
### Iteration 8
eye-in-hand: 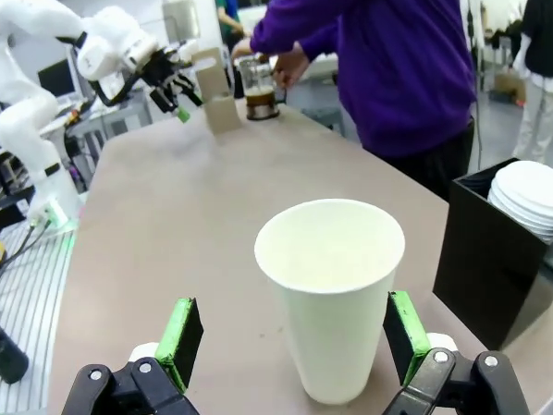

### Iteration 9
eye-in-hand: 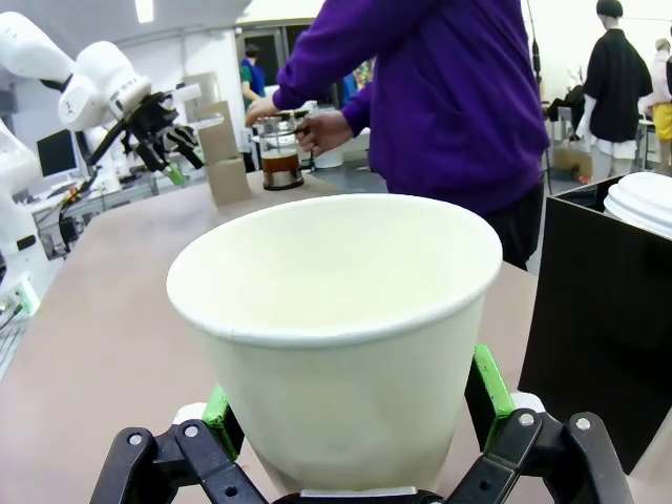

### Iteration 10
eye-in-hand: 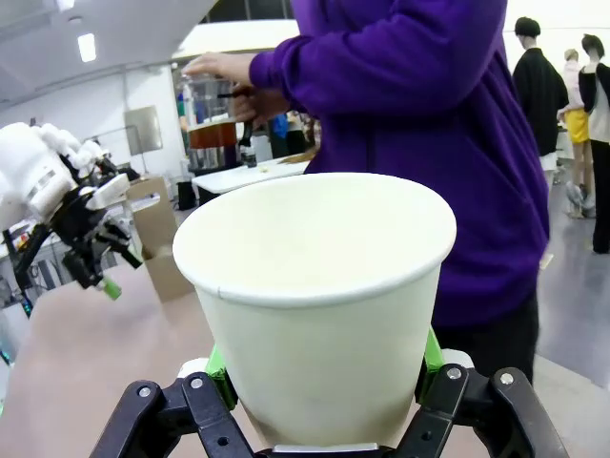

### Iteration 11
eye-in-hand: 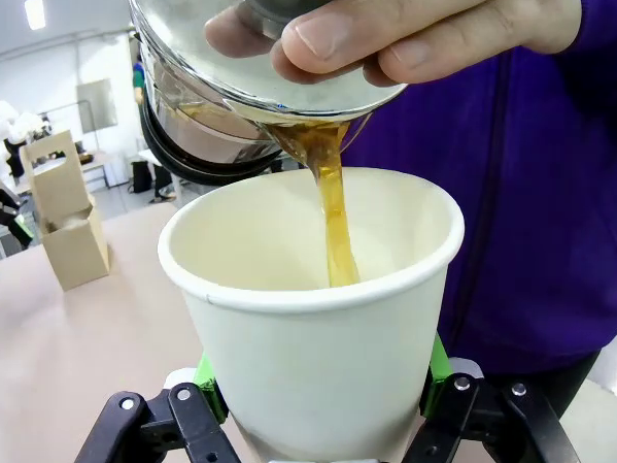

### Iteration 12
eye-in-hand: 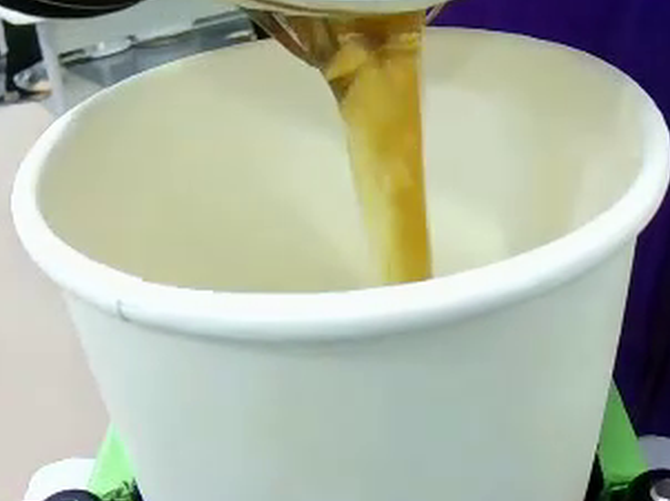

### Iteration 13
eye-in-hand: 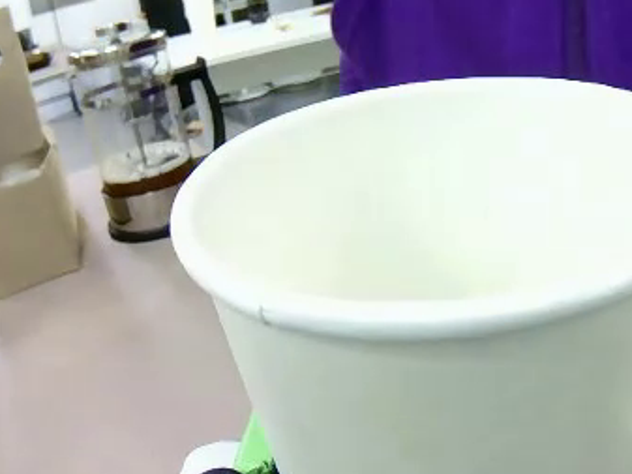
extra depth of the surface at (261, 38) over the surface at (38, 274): 1120 millimeters
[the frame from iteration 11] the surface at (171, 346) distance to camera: 344 millimeters
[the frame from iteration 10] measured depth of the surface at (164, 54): 5376 millimeters
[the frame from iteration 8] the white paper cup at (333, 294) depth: 162 millimeters
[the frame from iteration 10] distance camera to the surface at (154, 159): 6010 millimeters
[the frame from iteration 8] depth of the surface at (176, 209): 587 millimeters
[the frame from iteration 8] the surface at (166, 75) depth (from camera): 701 millimeters
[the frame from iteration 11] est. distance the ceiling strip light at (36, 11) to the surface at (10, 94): 2063 millimeters
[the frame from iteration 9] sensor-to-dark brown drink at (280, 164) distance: 848 millimeters
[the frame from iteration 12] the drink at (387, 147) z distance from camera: 110 millimeters
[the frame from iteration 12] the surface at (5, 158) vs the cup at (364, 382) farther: The surface at (5, 158)
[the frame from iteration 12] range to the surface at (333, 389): 72 millimeters
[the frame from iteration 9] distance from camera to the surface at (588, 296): 174 millimeters
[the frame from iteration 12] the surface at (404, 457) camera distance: 78 millimeters
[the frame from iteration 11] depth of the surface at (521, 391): 86 millimeters
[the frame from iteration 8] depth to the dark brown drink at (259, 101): 922 millimeters
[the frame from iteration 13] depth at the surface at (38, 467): 335 millimeters
